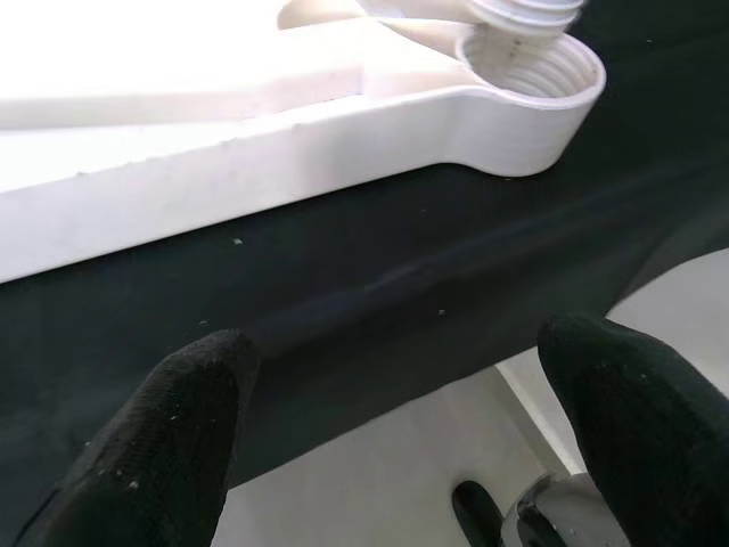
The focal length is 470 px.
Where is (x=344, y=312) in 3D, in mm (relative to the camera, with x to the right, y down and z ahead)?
(-9, 13, 159)

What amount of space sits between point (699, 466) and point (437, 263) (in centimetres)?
11.7

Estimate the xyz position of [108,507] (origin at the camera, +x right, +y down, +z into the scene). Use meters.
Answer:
(-0.032, 0.029, 0.057)

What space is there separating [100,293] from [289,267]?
0.062 meters

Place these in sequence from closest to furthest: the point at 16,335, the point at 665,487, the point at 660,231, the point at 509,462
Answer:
1. the point at 665,487
2. the point at 16,335
3. the point at 660,231
4. the point at 509,462

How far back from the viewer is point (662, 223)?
210mm

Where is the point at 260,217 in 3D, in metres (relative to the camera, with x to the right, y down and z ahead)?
(-0.041, -0.021, 0.175)

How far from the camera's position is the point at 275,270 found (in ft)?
0.534

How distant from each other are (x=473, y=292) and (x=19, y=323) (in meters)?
0.153

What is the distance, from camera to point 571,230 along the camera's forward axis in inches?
7.52

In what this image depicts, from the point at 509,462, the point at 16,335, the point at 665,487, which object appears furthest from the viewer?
the point at 509,462

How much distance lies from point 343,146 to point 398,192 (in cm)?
3.3

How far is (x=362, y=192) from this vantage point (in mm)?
186

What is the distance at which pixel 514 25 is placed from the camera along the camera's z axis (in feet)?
0.535

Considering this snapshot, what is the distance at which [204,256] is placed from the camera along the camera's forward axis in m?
0.163

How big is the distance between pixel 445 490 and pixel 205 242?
0.729 metres

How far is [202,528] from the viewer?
7.2cm

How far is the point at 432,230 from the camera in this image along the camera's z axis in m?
0.179

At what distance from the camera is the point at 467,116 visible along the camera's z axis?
0.570ft

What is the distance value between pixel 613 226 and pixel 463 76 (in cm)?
9.1

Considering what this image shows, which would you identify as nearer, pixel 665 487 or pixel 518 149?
pixel 665 487

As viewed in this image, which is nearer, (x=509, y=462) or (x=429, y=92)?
(x=429, y=92)
